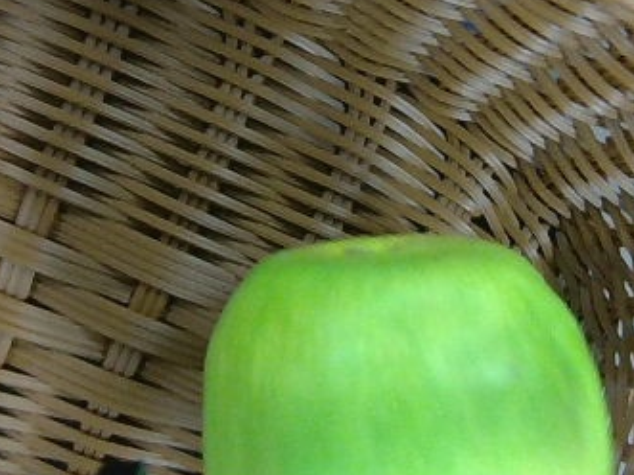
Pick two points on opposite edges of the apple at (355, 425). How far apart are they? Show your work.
Physical span: about 8.1 cm
Edge pixels: (203, 425), (610, 425)
Span in pixels = 610 - 203 = 407 px
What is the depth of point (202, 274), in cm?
21.9
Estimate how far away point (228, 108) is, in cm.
21.8
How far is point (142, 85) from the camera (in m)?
0.215
